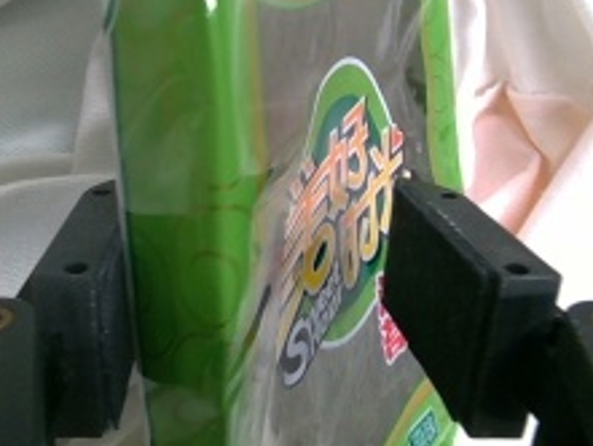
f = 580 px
Prompt: Give me the depth of the point at column 436, row 313.
Response: 9.2 centimeters

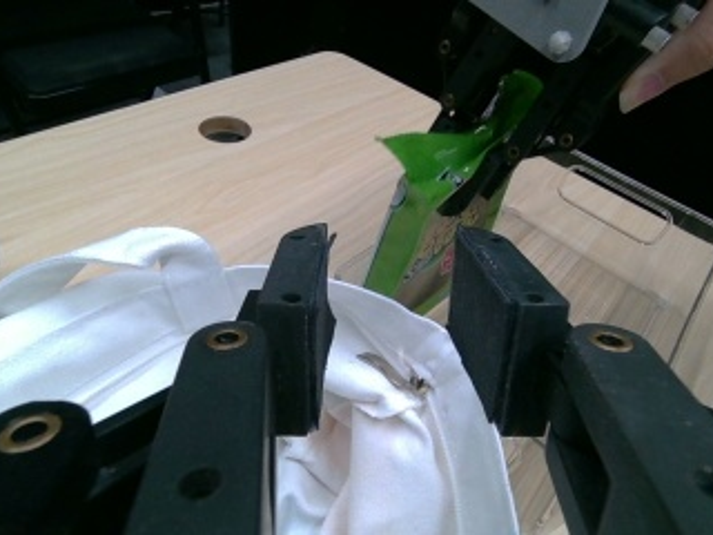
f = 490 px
Prompt: Give me the depth of the point at column 506, row 386.
Response: 8.4 centimeters

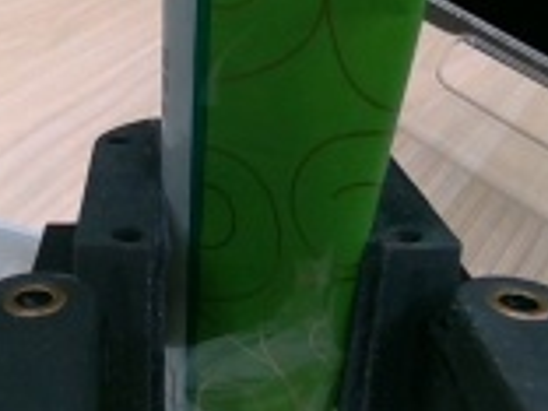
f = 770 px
Prompt: Give me the depth of the point at column 377, row 388.
Response: 8.9 centimeters

